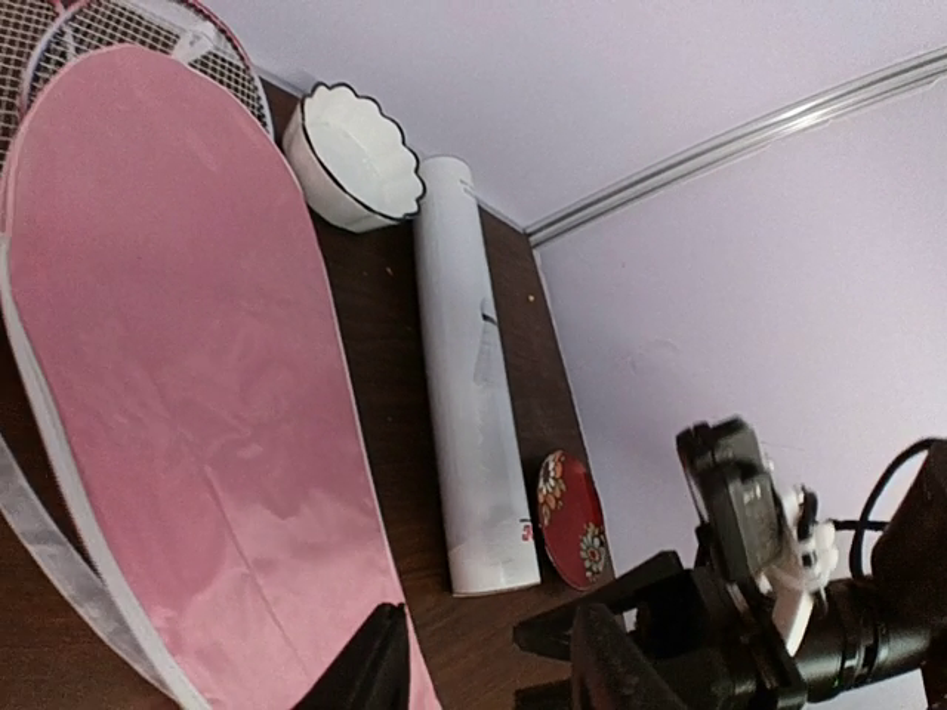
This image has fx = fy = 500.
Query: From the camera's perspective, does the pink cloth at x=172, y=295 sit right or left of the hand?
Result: left
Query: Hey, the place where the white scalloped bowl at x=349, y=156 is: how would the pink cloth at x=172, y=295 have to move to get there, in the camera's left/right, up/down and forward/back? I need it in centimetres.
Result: 3.7 centimeters right, 15.4 centimeters up and 19.1 centimeters forward
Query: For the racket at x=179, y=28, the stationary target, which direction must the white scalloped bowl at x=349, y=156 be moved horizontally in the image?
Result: left
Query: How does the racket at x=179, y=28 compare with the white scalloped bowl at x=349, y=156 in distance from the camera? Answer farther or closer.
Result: closer
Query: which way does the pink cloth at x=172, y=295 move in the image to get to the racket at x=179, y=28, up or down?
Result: up
